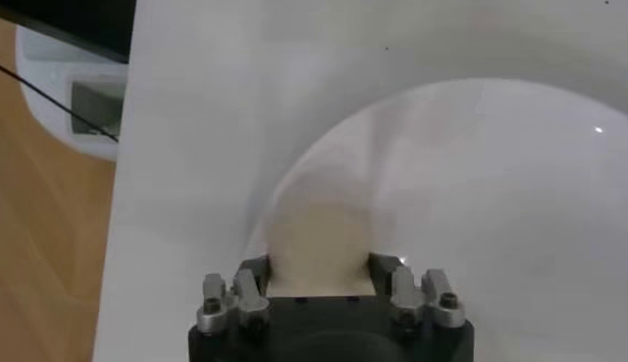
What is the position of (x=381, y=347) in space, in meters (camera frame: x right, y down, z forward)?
(0.026, 0.063, 0.137)

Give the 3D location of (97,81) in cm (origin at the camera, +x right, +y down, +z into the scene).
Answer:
(-51.1, -23.5, 84.9)

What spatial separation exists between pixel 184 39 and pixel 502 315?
307 millimetres

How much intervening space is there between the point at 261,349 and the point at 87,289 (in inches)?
47.48

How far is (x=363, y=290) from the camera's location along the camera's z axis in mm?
245

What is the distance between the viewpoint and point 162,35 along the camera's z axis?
28.4 centimetres

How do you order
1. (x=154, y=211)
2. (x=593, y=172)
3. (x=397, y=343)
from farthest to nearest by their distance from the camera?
(x=154, y=211), (x=593, y=172), (x=397, y=343)

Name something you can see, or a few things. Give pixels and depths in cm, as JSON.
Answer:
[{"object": "pale baozi", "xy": [318, 243], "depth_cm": 24.3}]

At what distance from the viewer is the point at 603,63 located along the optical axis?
253mm

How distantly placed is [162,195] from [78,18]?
623mm

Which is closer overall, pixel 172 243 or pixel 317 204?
pixel 317 204

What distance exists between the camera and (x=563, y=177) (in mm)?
241

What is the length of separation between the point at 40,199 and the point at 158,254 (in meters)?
1.14

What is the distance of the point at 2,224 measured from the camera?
1138 millimetres

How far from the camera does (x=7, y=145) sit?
1.16m

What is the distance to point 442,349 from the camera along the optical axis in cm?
14.1

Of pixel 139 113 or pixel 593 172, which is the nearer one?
pixel 593 172

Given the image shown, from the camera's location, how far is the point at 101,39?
74.0cm
